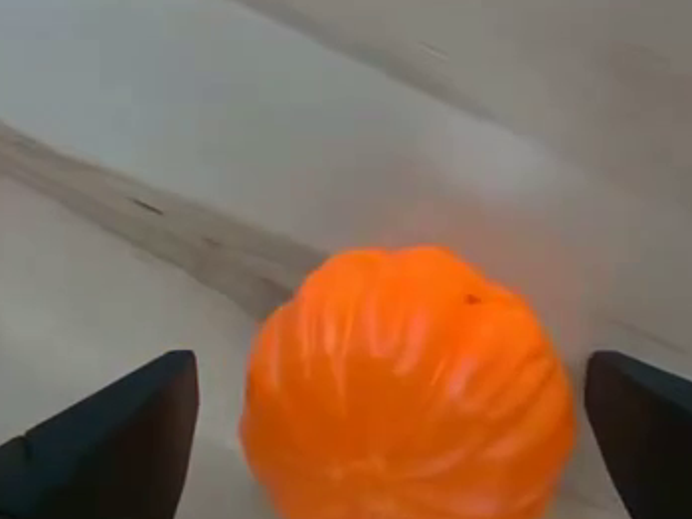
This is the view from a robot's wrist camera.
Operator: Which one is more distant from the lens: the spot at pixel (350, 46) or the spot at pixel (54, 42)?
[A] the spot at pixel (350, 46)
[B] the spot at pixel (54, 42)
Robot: B
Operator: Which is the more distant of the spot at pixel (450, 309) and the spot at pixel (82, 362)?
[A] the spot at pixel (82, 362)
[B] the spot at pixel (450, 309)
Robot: A
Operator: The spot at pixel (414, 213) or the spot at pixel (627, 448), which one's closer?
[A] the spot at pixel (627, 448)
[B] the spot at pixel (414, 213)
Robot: A
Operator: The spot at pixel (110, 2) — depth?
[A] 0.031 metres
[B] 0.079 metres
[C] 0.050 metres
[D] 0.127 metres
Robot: D
